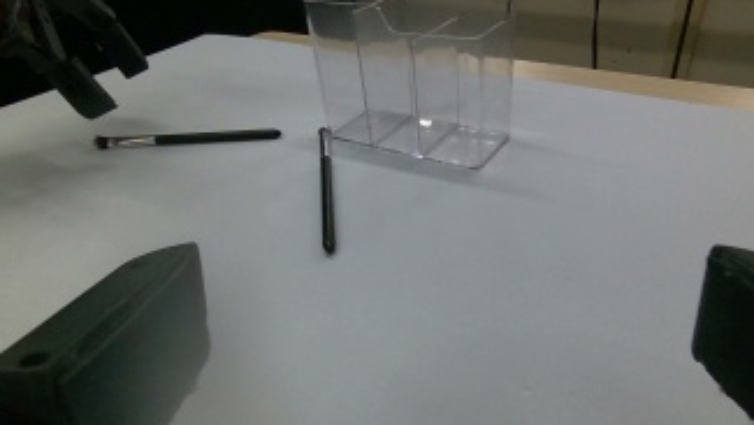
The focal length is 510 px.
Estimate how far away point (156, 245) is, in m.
0.291
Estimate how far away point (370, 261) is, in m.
0.263
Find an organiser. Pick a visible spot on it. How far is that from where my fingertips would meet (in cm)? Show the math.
Where the fingertips would meet: at (442, 255), depth ≈ 11.2 cm
Organiser: at (411, 40), depth ≈ 29.7 cm
Ahead = object depth - fingertip depth = 29.7 - 11.2 = 18.5 cm
Right of the fingertips ≈ -0.4 cm
Down from the fingertips ≈ -11.6 cm
Distance = √(ahead² + right² + down²) = √(18.5² + (-0.4)² + (-11.6)²) = 21.8 cm
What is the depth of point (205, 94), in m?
0.486
